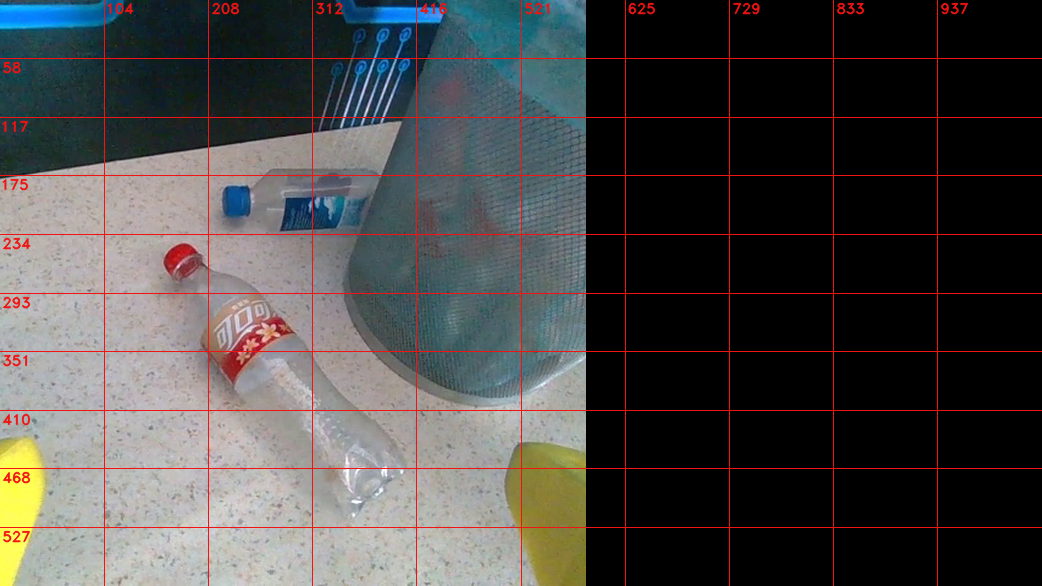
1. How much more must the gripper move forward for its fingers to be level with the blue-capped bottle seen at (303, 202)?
About 38.4 cm.
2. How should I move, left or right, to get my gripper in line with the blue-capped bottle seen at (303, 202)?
Right.
